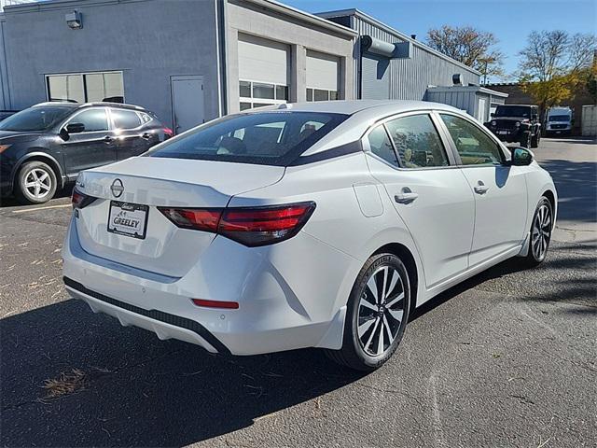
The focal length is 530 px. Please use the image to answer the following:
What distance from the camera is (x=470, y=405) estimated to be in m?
2.86

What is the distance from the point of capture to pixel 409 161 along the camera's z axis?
351 centimetres

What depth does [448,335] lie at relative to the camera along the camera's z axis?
3.74 m

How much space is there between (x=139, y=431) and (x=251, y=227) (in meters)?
1.17

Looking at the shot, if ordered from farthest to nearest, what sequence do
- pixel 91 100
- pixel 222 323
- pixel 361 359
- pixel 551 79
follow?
pixel 551 79, pixel 91 100, pixel 361 359, pixel 222 323

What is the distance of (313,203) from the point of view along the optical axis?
2699mm

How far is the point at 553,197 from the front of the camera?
18.0 ft

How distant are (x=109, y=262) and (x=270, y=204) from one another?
103 cm

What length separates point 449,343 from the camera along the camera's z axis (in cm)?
362

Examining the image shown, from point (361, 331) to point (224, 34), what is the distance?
504 inches

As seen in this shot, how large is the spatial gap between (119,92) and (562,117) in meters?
35.7

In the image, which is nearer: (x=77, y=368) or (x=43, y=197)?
(x=77, y=368)

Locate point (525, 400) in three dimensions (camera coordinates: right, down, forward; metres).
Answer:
(1.25, 0.97, 2.91)

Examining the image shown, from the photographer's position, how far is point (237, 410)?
2.83 m

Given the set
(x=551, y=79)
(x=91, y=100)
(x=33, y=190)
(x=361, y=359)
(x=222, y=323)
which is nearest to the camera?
(x=222, y=323)

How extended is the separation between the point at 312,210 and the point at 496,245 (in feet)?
7.62

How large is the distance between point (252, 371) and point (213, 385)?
0.90ft

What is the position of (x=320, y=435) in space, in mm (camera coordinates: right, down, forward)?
(108, 1041, 2611)

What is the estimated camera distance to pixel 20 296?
4453mm

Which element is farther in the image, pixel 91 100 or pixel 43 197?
pixel 91 100

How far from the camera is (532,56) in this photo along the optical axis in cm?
4947

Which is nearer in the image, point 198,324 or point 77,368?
point 198,324

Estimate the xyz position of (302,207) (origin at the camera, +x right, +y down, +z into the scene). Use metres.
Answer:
(0.02, -0.08, 2.64)
